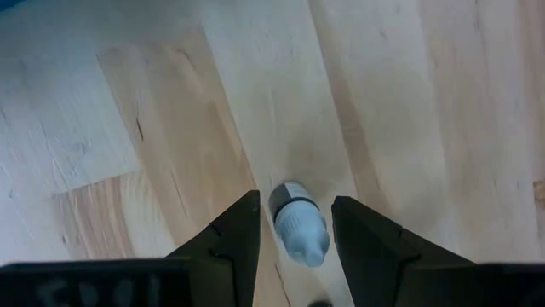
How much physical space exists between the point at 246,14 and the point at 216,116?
4.2 centimetres

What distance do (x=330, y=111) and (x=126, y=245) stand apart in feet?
0.354

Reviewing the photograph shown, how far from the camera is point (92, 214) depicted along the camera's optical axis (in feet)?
0.385

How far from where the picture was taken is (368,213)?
0.280ft

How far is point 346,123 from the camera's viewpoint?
0.123 m

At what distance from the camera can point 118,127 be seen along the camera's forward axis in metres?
0.112

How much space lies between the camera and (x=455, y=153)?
13.1 centimetres

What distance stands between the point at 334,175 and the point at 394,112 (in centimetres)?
3.9

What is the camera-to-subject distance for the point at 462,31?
0.396ft

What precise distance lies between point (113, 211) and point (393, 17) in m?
0.146

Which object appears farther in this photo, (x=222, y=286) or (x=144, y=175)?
(x=144, y=175)

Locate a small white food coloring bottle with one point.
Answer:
[298,223]

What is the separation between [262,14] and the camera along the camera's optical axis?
0.362 ft

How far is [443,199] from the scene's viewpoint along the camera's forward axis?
13.5 cm

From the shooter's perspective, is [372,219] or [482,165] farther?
[482,165]

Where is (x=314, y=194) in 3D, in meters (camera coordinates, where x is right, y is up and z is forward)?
(0.018, -0.017, 0.127)

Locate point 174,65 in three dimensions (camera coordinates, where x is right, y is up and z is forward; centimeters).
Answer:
(-4.0, 3.7, 11.0)

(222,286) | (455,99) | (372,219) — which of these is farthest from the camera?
(455,99)
